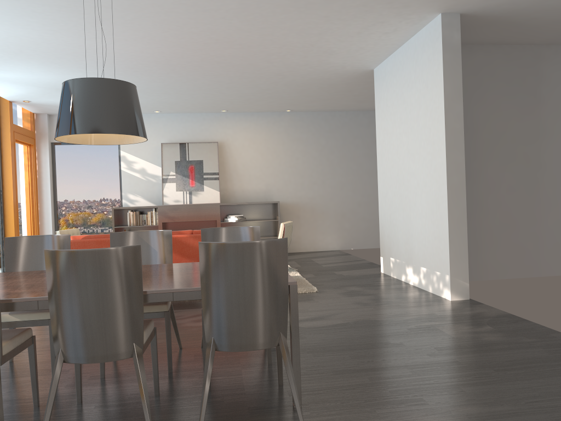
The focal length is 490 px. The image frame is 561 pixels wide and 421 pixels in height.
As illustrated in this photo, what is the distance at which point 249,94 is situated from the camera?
351 inches

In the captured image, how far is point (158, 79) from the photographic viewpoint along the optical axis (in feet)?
25.0

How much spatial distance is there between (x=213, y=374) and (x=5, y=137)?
7.42m

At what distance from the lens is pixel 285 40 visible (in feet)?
19.8

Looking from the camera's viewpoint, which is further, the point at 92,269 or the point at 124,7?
the point at 124,7

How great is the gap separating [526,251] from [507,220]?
1.68 feet

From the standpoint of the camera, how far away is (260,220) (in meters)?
10.5

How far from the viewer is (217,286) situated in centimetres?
250

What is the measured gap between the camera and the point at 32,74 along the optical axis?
7114 mm

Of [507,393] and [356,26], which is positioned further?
[356,26]

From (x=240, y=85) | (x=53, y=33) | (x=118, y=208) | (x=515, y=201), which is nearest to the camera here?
(x=53, y=33)

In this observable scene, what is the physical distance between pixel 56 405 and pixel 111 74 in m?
5.51

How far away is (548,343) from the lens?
3700mm

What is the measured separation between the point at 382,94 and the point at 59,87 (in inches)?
204

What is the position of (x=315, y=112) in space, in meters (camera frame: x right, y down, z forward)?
(0.78, -2.11, 10.95)

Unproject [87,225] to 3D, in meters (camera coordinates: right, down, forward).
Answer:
(-4.12, 0.41, 10.37)

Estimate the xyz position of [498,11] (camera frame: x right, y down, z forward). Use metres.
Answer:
(2.39, -2.13, 5.33)

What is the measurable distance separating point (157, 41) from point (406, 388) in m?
4.82

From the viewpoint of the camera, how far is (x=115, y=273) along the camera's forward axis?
2.40m

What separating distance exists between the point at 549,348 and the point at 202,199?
25.3 ft

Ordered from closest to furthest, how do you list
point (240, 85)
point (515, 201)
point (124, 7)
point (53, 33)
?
point (124, 7), point (53, 33), point (515, 201), point (240, 85)

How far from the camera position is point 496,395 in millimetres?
2793

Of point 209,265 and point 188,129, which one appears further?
point 188,129
